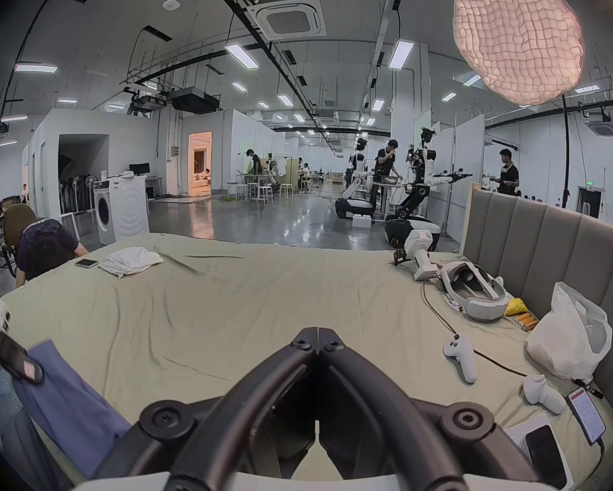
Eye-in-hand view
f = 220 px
Where along the depth axis is the point at x=433, y=85, counting from the camera (m)?
4.6
Depth estimate for the point at x=303, y=208, please. Report lengths in m.
4.9
Is the point at x=171, y=220 less than 2 m from the camera? (yes/no)
no
How much distance lies between the point at x=495, y=195 and the point at x=344, y=79, point to point (m)?
7.0
In the actual world, the point at x=171, y=220 is how far from the point at x=303, y=208 (m)?
2.9
Give me the depth of the point at x=333, y=144. Report lengths in m.
6.4
Checking: how far is the point at x=344, y=79 from my camera right now (m)?
5.5
